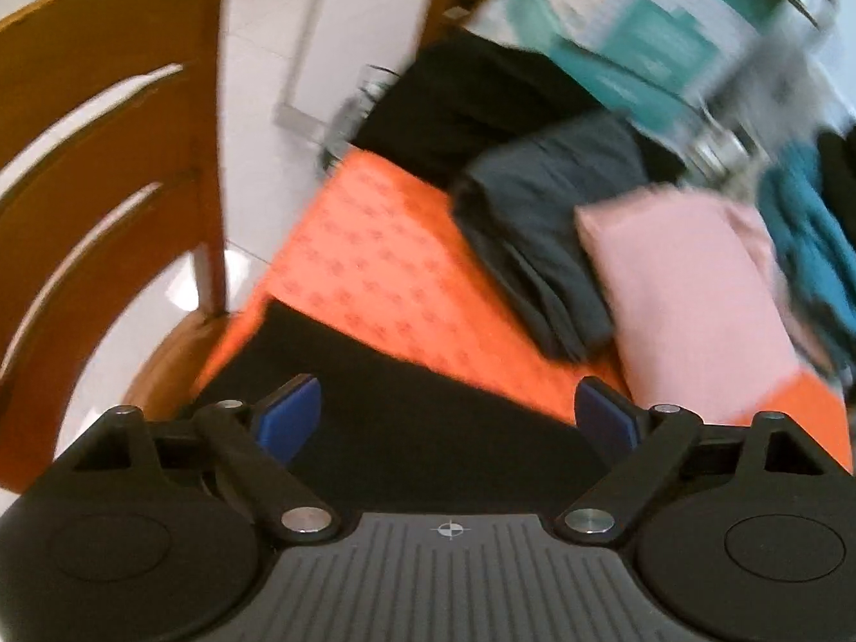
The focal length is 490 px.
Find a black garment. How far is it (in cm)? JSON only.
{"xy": [469, 94], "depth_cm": 37.8}
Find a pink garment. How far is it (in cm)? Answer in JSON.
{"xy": [683, 262], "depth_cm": 34.9}
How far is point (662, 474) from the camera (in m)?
0.070
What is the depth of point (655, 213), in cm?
34.7
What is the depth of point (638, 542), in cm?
5.4
